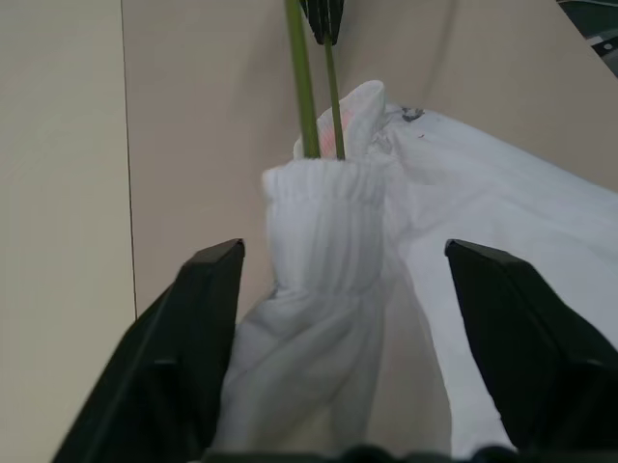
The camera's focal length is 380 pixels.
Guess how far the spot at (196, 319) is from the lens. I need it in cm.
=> about 6.7 cm
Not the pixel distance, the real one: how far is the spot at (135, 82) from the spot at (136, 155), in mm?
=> about 87 mm
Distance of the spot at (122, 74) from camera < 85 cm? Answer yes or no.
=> yes
